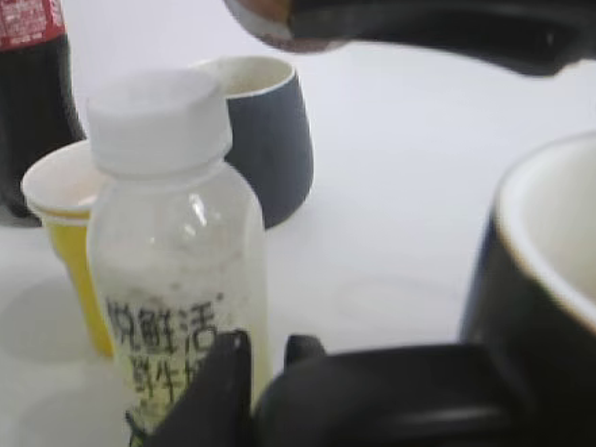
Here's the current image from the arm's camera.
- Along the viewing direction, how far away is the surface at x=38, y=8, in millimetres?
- Roughly 366 millimetres
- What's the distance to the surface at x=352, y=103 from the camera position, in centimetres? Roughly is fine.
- Roughly 57 centimetres
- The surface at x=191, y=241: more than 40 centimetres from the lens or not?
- No
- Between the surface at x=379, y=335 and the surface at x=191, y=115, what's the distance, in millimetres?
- Roughly 166 millimetres
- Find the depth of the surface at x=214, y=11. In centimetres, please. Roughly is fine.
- Roughly 59 centimetres
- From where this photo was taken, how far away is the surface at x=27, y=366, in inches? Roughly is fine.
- Roughly 12 inches
